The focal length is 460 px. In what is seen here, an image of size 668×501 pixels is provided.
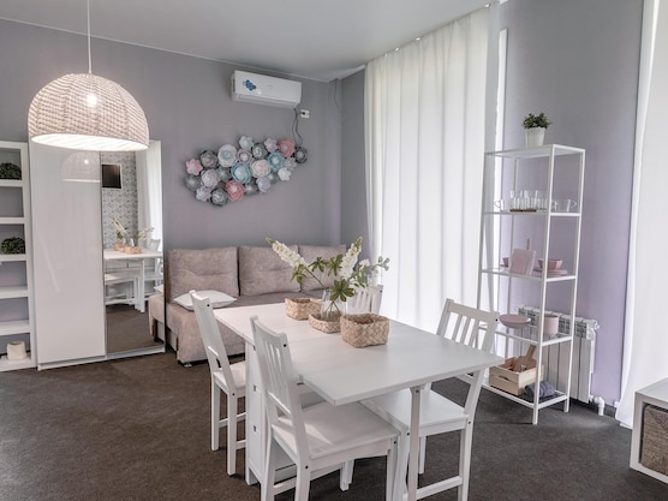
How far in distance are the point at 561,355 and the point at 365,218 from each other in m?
2.50

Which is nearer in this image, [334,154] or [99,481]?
[99,481]

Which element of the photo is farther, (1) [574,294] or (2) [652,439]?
(1) [574,294]

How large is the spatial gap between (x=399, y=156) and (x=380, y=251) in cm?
98

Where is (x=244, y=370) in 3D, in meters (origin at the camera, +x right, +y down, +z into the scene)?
(-0.49, 0.65, 2.52)

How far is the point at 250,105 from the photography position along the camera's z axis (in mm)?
4824

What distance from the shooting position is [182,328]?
12.6ft

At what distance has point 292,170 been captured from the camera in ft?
16.7

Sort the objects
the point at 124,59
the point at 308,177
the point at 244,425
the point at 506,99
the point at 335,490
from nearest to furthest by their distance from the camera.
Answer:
the point at 335,490, the point at 244,425, the point at 506,99, the point at 124,59, the point at 308,177

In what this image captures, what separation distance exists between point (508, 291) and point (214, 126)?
3.20m

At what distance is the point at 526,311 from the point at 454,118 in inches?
64.2

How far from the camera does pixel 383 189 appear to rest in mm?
4554

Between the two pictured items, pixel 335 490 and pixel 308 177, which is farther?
pixel 308 177

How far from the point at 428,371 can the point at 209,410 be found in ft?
6.12

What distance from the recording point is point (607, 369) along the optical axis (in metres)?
2.95

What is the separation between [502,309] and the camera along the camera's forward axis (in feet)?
11.7

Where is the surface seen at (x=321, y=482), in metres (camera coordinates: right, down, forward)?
(-0.06, 1.13, 2.25)

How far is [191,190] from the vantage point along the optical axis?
15.1 feet

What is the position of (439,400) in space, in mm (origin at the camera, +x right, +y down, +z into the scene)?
(488, 697, 2127)

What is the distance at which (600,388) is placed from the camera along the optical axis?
300 centimetres

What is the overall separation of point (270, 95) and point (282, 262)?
169 centimetres

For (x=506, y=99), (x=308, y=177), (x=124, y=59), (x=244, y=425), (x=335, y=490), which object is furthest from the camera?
(x=308, y=177)

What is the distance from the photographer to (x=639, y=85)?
2702mm
